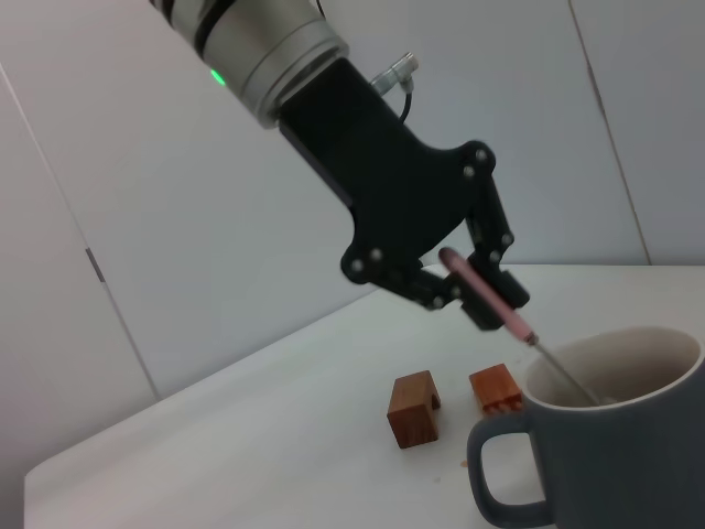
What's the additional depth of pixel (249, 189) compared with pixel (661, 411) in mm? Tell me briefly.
About 649 millimetres further away.
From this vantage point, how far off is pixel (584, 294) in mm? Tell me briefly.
Approximately 646 millimetres.
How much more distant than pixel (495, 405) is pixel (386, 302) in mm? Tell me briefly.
Around 447 millimetres, I think.
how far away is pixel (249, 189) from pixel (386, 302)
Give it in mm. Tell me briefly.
My estimate is 240 millimetres.
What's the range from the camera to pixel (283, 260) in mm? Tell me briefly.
The depth is 924 millimetres.
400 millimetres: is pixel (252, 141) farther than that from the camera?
Yes.
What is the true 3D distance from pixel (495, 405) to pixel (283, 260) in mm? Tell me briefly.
roughly 525 millimetres
